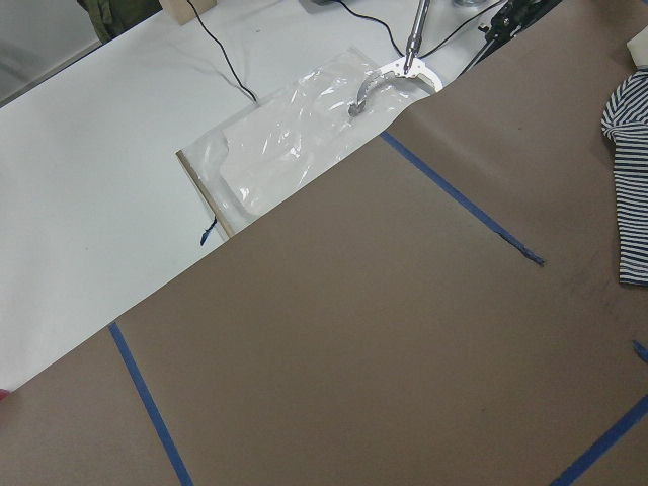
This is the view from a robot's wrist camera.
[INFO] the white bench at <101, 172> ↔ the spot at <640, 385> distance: 0.815 m
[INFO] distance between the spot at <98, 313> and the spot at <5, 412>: 0.185 m
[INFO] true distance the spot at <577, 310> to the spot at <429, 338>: 0.143 m
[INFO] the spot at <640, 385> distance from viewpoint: 0.412 m
